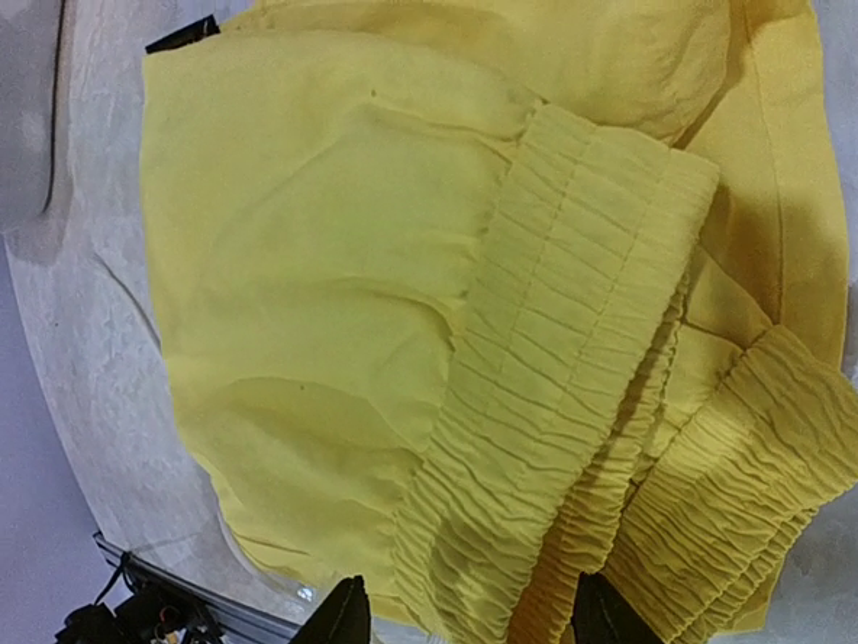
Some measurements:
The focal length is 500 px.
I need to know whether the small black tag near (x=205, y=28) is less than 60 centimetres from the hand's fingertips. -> yes
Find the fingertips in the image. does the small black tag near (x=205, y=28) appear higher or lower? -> higher
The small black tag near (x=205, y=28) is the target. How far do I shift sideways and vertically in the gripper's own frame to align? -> left by 13.0 centimetres, then up by 15.2 centimetres
